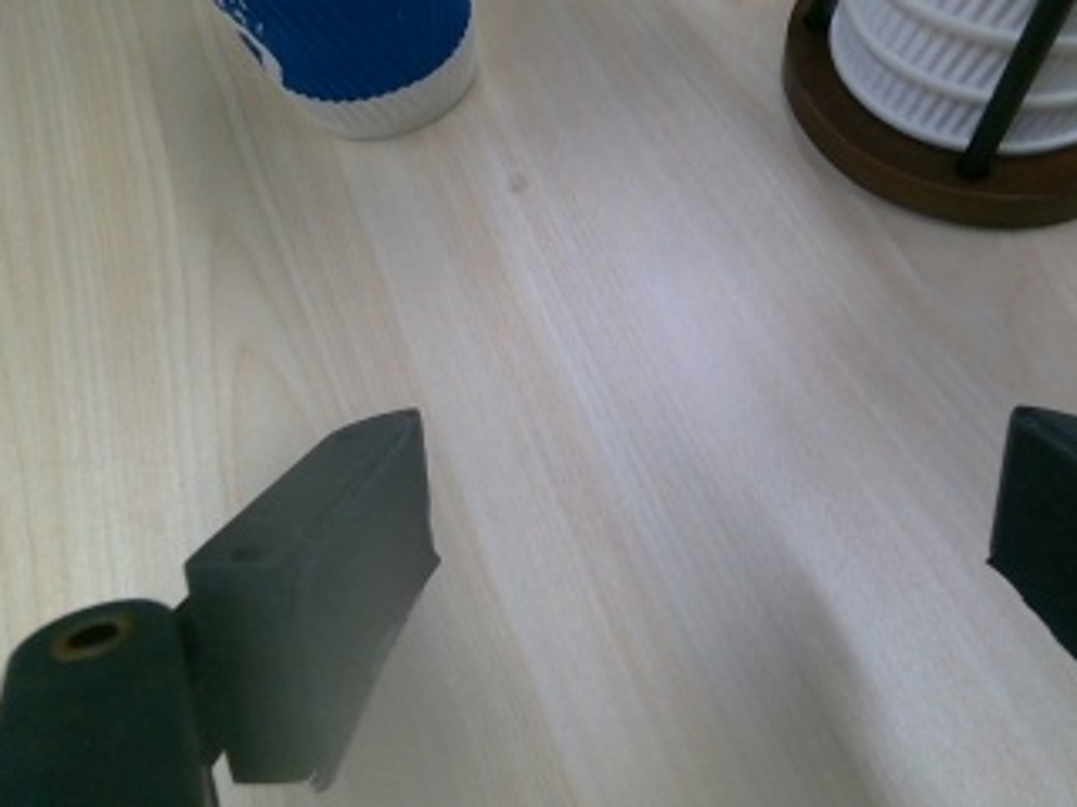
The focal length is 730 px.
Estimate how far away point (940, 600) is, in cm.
14.9
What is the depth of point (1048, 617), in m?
0.089
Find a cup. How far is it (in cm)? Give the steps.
Location: (365, 58)
Edges: (264, 68), (472, 68)
Span in the image = 472 - 264 = 208 px
Real span ~ 5.4 cm
Depth = focal length * real span / span in the image = 730 * 5.4 / 208 = 19.0 cm
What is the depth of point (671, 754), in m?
0.140
